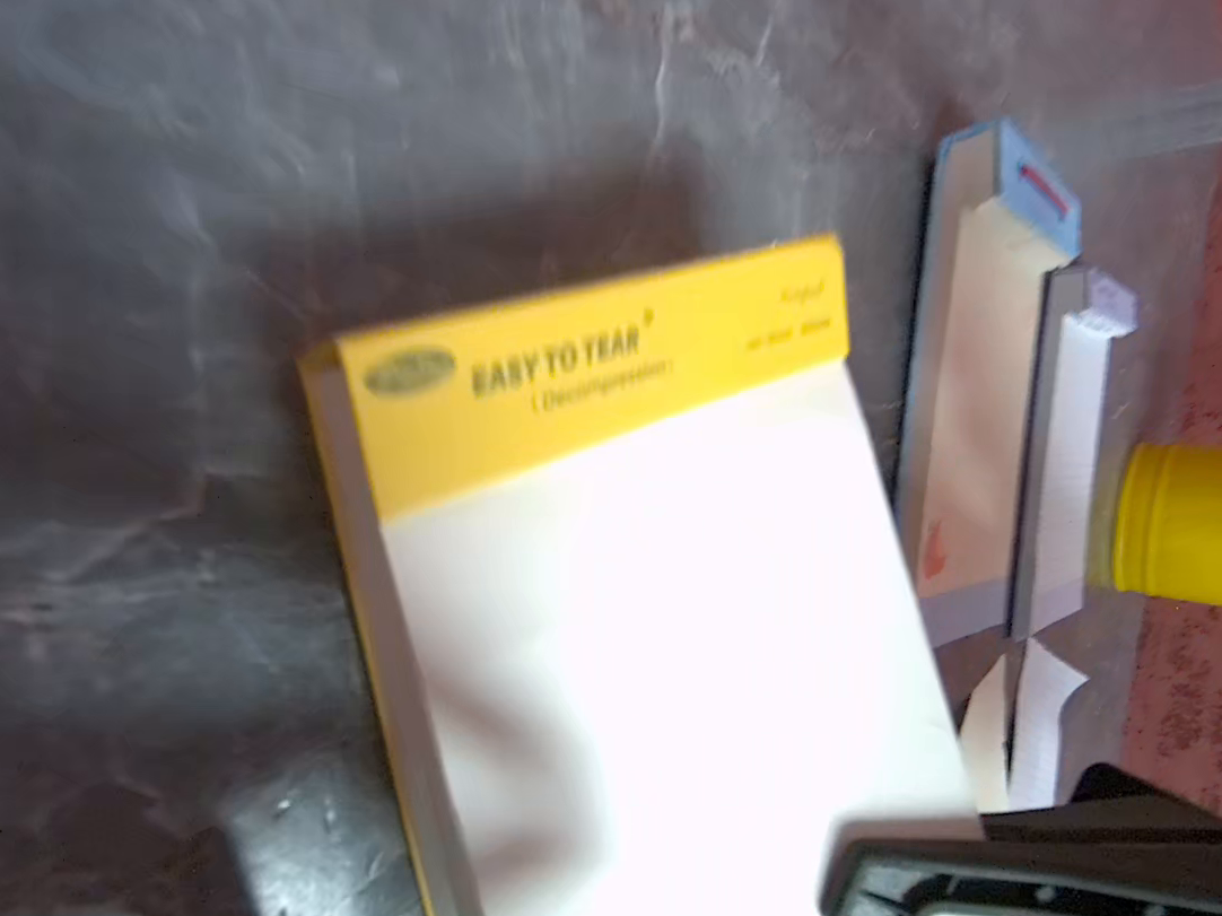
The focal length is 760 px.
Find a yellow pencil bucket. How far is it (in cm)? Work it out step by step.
Position in the image: (1188, 495)
Endpoints: (1181, 600), (1189, 446)
Span in the image = √((1189 - 1181)² + (600 - 446)²) = 154 px
True span ≈ 8.8 cm
Depth = focal length × true span / span in the image = 760 × 8.8 / 154 = 43.4 cm
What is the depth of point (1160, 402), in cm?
52.9
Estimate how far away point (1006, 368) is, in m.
0.261
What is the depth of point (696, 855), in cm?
11.7
